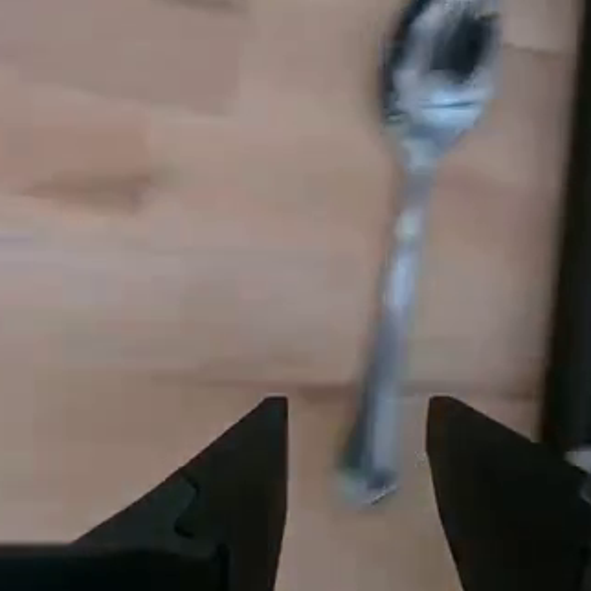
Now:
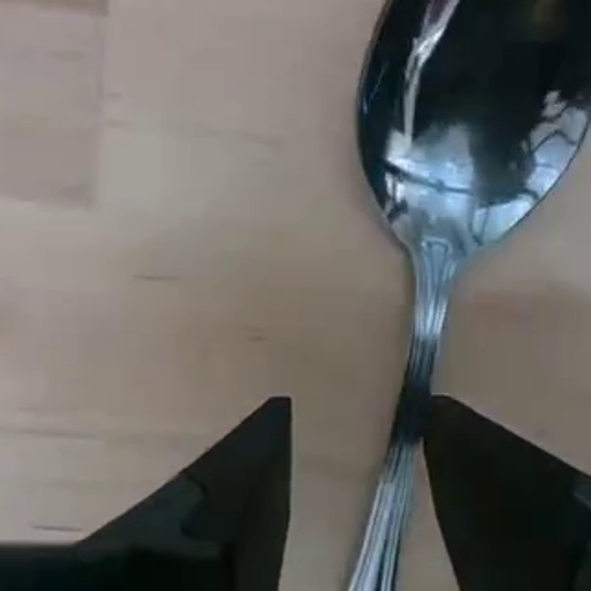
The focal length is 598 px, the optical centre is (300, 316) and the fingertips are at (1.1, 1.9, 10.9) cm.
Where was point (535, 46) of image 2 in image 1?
[469, 27]
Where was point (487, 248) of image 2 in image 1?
[449, 147]
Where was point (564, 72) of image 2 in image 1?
[483, 42]
